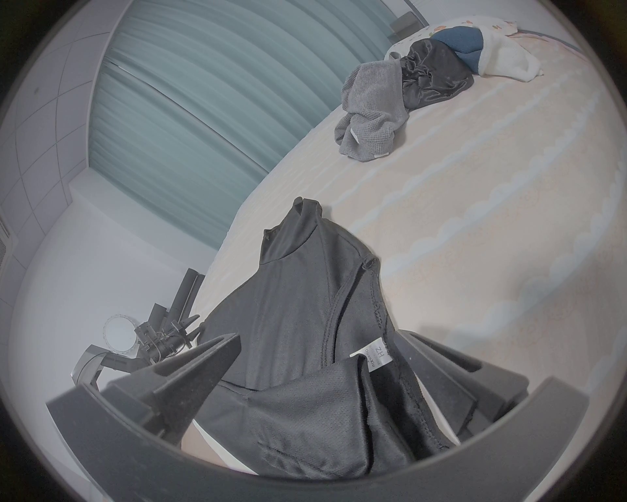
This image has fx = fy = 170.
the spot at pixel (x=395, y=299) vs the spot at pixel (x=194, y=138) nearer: The spot at pixel (x=395, y=299).
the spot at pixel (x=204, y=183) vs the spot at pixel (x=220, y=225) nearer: The spot at pixel (x=204, y=183).
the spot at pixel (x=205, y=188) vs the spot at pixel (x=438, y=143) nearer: The spot at pixel (x=438, y=143).
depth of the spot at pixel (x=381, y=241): 16.8 cm.
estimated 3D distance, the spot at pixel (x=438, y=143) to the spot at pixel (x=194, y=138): 181.0 cm.
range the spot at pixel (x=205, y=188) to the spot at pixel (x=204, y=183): 5.1 cm.
